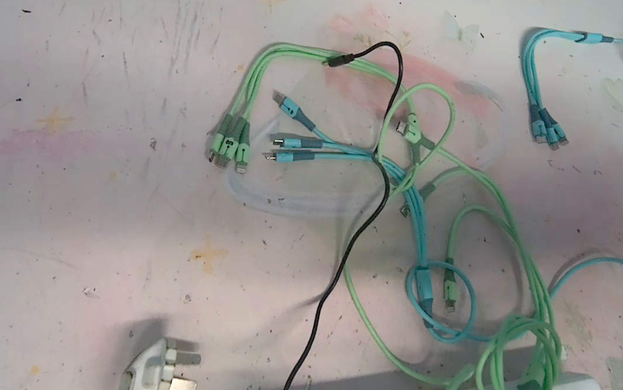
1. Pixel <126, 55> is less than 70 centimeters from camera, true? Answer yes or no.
Yes.
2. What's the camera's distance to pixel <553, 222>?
Depth: 35.7 centimeters.
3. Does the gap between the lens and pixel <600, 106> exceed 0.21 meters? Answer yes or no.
Yes.
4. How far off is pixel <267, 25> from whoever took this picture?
That's 33.6 centimeters.
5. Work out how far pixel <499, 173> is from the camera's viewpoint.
Pixel <499, 173> sits about 35.7 centimeters away.
